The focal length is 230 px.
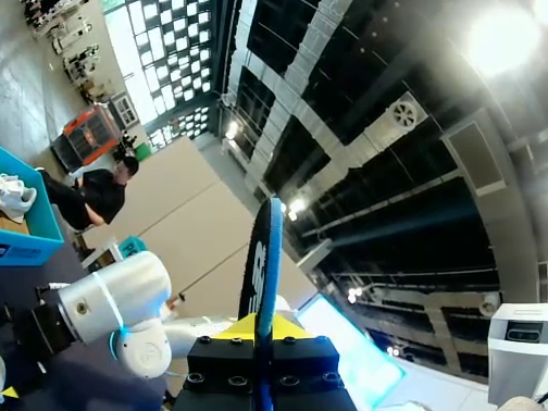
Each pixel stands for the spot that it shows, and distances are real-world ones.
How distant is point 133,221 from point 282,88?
460.9 cm

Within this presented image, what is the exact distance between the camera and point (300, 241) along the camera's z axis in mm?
8263

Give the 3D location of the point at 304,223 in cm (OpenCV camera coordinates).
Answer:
(104.2, 59.6, 767.4)

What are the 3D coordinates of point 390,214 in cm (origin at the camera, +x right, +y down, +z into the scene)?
(265.5, 16.3, 475.2)

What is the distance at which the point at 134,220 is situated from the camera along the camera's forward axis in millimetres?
2016

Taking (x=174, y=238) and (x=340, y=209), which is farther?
(x=340, y=209)

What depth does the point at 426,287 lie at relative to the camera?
4.59m

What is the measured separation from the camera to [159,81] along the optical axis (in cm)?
557.3

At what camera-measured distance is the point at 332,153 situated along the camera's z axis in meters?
5.19

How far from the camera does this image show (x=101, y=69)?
12.240 ft

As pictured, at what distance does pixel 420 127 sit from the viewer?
3240 mm

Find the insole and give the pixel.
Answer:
(261, 263)

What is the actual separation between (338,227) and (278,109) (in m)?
3.67

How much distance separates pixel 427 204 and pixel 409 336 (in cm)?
490.0

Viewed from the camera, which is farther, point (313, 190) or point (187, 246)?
point (313, 190)

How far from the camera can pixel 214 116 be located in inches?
311.68

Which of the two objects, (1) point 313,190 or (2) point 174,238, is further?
(1) point 313,190

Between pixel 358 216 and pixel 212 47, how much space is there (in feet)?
21.79
